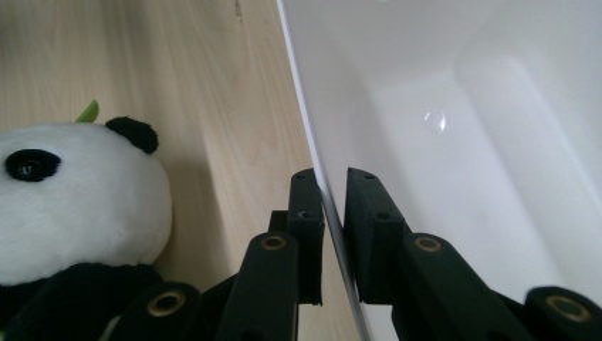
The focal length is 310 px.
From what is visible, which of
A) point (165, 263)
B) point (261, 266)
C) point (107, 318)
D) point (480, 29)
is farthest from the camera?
point (165, 263)

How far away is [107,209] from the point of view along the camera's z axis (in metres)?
0.169

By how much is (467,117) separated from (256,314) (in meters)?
0.235

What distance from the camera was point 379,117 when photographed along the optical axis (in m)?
0.242

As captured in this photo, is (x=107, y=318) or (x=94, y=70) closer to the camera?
(x=107, y=318)

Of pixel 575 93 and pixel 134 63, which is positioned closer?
pixel 575 93

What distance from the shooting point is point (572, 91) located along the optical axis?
7.90 inches

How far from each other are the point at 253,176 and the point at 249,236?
0.155 feet

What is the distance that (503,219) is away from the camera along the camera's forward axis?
0.213 meters

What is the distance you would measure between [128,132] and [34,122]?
16.8cm

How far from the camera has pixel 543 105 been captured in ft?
0.705

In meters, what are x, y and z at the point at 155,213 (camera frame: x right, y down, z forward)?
(-0.090, 0.026, 0.191)

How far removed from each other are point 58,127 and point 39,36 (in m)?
0.212

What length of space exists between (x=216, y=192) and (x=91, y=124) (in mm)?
98

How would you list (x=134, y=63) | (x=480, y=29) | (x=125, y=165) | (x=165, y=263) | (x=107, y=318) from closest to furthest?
(x=107, y=318) < (x=125, y=165) < (x=480, y=29) < (x=165, y=263) < (x=134, y=63)

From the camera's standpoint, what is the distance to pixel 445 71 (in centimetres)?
23.7

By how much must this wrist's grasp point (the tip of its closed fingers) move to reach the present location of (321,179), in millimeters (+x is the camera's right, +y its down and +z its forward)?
(-2, -6, -13)

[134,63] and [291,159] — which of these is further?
[134,63]

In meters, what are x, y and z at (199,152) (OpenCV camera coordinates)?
(-0.086, -0.016, 0.262)

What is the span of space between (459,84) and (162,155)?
0.819 ft

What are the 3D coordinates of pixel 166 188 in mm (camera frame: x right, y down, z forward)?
(-92, 12, 213)

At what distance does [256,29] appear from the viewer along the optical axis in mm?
283

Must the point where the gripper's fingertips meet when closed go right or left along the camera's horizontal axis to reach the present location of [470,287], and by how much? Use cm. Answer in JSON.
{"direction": "right", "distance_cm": 2.2}

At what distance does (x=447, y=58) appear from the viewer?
233 millimetres

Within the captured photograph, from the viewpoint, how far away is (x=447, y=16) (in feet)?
0.684

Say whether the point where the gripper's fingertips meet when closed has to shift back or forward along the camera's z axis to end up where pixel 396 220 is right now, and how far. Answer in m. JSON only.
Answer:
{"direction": "back", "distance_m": 0.039}

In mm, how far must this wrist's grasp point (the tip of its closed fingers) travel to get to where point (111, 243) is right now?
130
